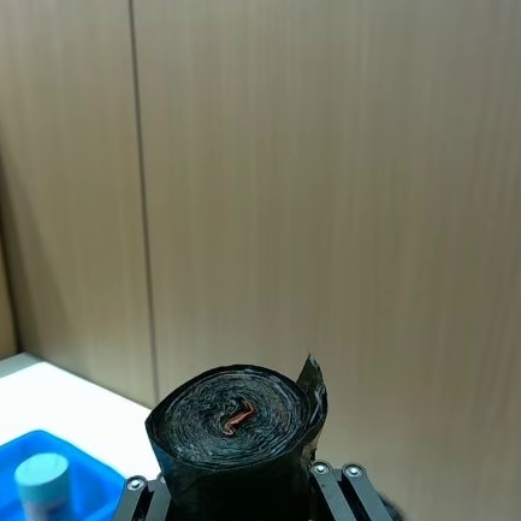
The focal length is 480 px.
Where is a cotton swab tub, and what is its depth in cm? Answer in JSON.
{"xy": [42, 495], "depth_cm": 44.0}
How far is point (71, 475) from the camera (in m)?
0.503
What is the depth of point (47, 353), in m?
0.882
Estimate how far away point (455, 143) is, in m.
0.384
